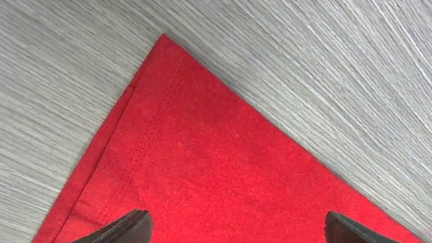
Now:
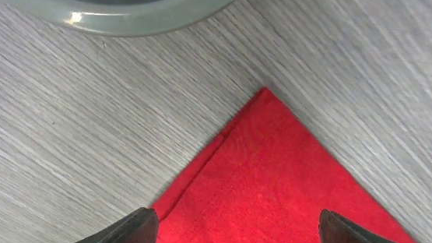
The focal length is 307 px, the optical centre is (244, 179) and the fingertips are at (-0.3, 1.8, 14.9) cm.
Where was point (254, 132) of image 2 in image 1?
[161, 80]
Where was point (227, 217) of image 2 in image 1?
[153, 172]
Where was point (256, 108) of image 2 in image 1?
[158, 56]
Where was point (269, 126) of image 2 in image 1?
[174, 73]
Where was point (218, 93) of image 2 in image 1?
[119, 45]
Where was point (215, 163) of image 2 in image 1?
[129, 117]
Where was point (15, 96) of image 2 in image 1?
out of view
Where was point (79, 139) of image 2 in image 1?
out of view
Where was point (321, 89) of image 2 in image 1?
[216, 32]
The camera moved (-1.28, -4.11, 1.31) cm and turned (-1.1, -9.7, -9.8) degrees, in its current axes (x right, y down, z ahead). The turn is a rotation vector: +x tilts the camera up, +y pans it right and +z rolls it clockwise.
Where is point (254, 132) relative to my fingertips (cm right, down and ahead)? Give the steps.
In image 1: (161, 80)
Lens distortion: small
Corrected for the turn = (161, 80) rotated by (1.1, 9.7, 9.8) degrees = (232, 68)
Parallax in y = 68 - 132 = -64 px
Pixels from centre = 68 - 179 = -111 px
Depth = (focal length * move down - pixels from centre * move ahead) / parallax = (307 * (-4.11) - (-111) * 1.31) / (-64) = (-1261.77 - (-145.41)) / (-64) = -1116.36 / (-64) = 17.4 cm
Right of the camera = (x - centre x) * depth / focal length = (254 - 244) * 17.4 / 307 = 0.6 cm
Down from the camera = (y - centre y) * depth / focal length = (132 - 179) * 17.4 / 307 = -2.7 cm
From the fingertips = (right, down, depth) - fingertips = (0.6, -2.7, 17.4) - (-0.3, 1.8, 14.9) = (0.9, -4.5, 2.5) cm
Between the fingers? no
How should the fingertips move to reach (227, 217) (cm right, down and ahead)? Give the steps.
In image 1: (153, 172)
Lens distortion: small
Corrected for the turn = (153, 172) rotated by (1.1, 9.7, 9.8) degrees = (210, 156)
Parallax in y = 156 - 217 = -61 px
Pixels from centre = 156 - 179 = -23 px
Depth = (focal length * move down - pixels from centre * move ahead) / parallax = (307 * (-4.11) - (-23) * 1.31) / (-61) = (-1261.77 - (-30.13)) / (-61) = -1231.64 / (-61) = 20.2 cm
Right of the camera = (x - centre x) * depth / focal length = (227 - 244) * 20.2 / 307 = -1.1 cm
Down from the camera = (y - centre y) * depth / focal length = (217 - 179) * 20.2 / 307 = 2.5 cm
From the fingertips = (right, down, depth) - fingertips = (-1.1, 2.5, 20.2) - (-0.3, 1.8, 14.9) = (-0.8, 0.7, 5.3) cm
Between the fingers? no
